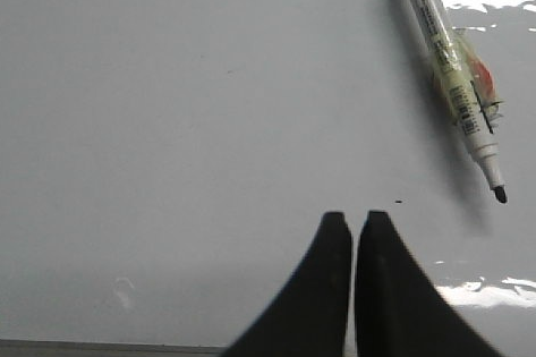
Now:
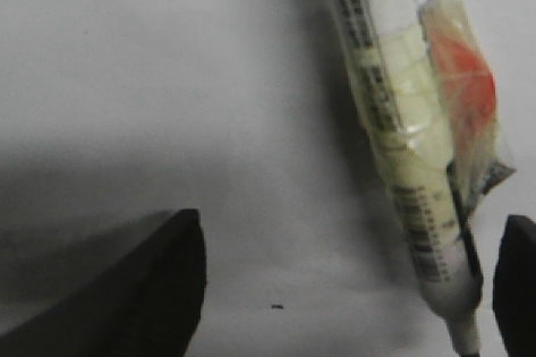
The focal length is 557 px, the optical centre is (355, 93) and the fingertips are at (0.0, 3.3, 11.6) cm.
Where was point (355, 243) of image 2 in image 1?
[438, 164]
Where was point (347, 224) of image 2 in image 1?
[434, 154]
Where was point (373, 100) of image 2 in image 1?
[439, 54]
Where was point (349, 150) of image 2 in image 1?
[433, 113]
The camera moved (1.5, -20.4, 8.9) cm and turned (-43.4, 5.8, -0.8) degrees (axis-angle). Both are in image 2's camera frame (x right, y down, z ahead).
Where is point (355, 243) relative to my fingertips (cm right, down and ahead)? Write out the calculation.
Same point in image 1: (438, 164)
Lens distortion: small
Without the rotation = (438, 164) rotated by (43.4, -5.8, 0.8) degrees = (392, -311)
Shift in y = -311 − 243 = -554 px
Pixels from centre = -311 − 93 = -404 px
Depth = (focal length × move down − pixels from centre × move ahead) / shift = (557 × (-20.4) − (-404) × 8.9) / (-554) = (-11362.8 − (-3595.6)) / (-554) = -7767.2 / (-554) = 14.0 cm
Right of the camera = (x − centre x) × depth / focal length = (355 − 355) × 14.0 / 557 = 0.0 cm
Down from the camera = (y − centre y) × depth / focal length = (243 − 93) × 14.0 / 557 = 3.8 cm
From the fingertips = (right, down, depth) − fingertips = (0.0, 3.8, 14.0) − (0.0, 3.3, 11.6) = (0.0, 0.5, 2.4) cm
Between the fingers? no
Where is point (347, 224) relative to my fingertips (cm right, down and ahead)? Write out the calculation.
Same point in image 1: (434, 154)
Lens distortion: small
Without the rotation = (434, 154) rotated by (43.4, -5.8, 0.8) degrees = (389, -326)
Shift in y = -326 − 224 = -550 px
Pixels from centre = -326 − 93 = -419 px
Depth = (focal length × move down − pixels from centre × move ahead) / shift = (557 × (-20.4) − (-419) × 8.9) / (-550) = (-11362.8 − (-3729.1)) / (-550) = -7633.7 / (-550) = 13.9 cm
Right of the camera = (x − centre x) × depth / focal length = (347 − 355) × 13.9 / 557 = -0.2 cm
Down from the camera = (y − centre y) × depth / focal length = (224 − 93) × 13.9 / 557 = 3.3 cm
From the fingertips = (right, down, depth) − fingertips = (-0.2, 3.3, 13.9) − (0.0, 3.3, 11.6) = (-0.2, 0.0, 2.3) cm
Between the fingers? no
